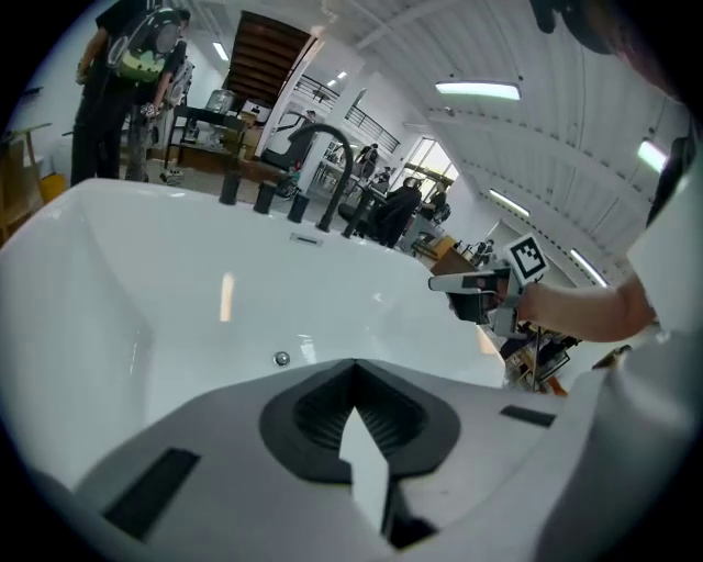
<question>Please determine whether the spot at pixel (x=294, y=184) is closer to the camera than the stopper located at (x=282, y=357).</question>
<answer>No</answer>
